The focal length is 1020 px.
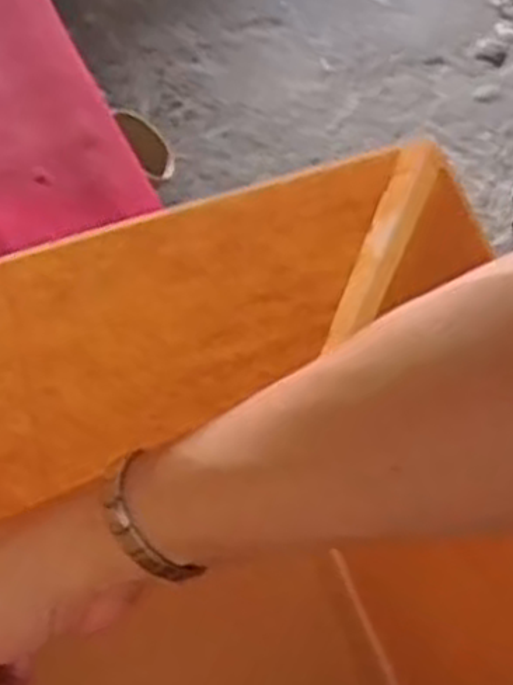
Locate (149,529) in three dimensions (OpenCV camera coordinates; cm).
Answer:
(-3.7, 6.5, 34.8)

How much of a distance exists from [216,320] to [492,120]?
1478 mm

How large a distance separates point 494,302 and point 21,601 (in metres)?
0.193

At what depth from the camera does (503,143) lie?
1797 mm

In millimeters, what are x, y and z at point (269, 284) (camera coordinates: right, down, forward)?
(5, -23, 436)

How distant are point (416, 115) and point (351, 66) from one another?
14.6 cm

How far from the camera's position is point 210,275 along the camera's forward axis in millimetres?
410

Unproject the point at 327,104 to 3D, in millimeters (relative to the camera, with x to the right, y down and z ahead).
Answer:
(110, -390, 1805)

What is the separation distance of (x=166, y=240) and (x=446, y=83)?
5.093 ft

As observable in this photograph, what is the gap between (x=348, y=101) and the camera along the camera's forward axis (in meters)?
1.811

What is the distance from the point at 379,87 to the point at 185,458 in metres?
1.565

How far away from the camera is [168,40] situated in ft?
6.057

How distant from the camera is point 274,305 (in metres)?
0.456

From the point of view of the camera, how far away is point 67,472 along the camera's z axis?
1.717 ft

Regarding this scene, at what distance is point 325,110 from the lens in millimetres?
1800

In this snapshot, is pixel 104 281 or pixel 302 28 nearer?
pixel 104 281

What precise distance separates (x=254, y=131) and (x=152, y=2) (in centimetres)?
32.4

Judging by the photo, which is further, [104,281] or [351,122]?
[351,122]

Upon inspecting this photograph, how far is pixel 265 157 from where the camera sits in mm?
1717

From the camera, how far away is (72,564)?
360 mm

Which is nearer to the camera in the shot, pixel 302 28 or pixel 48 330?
pixel 48 330
